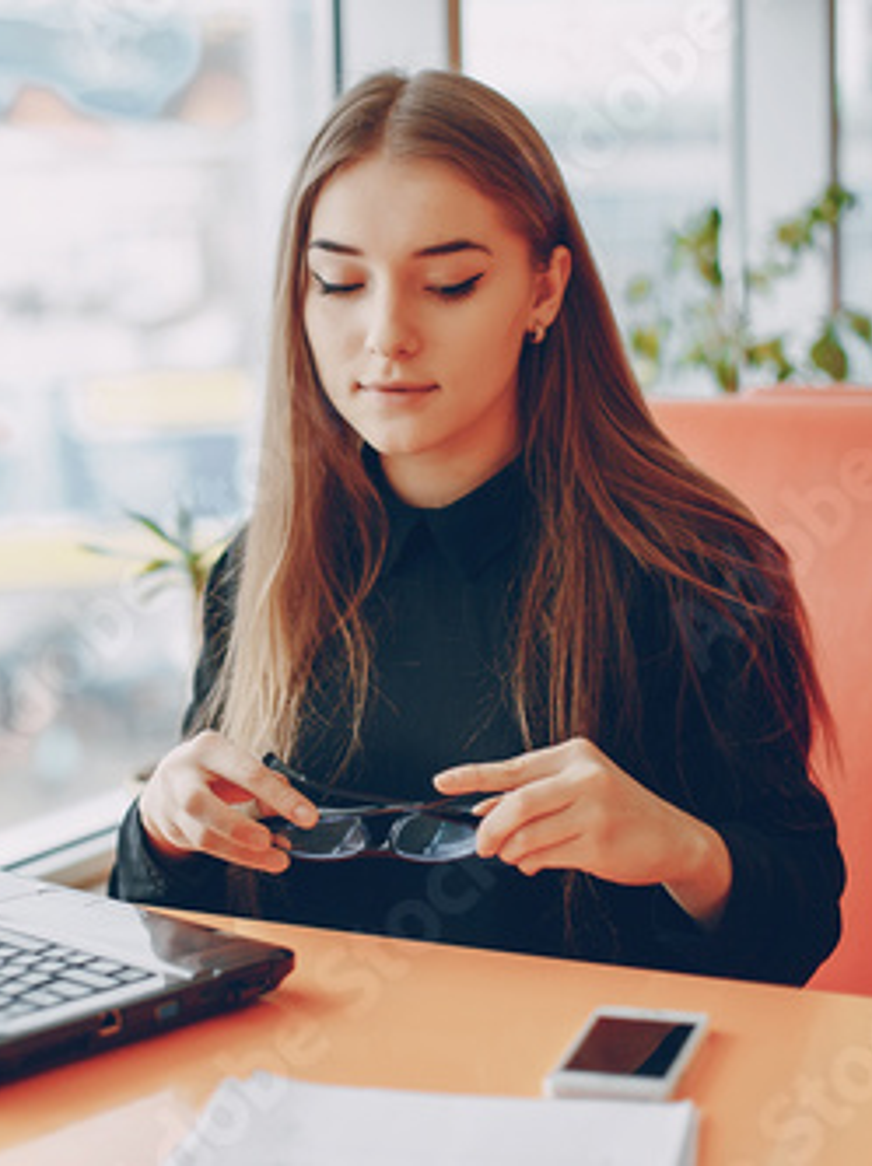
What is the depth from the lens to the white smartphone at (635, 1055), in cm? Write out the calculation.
Opposite edges: (544, 1091), (706, 1017)
True size across the line of sight ≈ 9.3 cm
Apparent size = √((706 - 544)² + (1091 - 1017)²) = 178 px
Focal length ≈ 1790 px
Distance from the camera = focal length · true size / apparent size = 1790 · 9.3 / 178 = 93.5 cm
